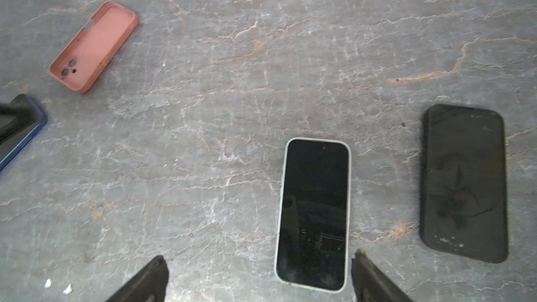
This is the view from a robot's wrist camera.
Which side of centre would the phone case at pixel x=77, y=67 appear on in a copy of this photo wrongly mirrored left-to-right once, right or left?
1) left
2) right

2)

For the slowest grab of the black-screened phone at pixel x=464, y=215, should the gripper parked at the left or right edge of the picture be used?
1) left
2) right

1)

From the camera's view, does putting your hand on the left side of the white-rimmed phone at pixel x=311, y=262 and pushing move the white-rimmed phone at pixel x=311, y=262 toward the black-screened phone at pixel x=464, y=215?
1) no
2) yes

2)

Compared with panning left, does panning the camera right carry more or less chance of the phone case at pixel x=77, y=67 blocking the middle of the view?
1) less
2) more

1)

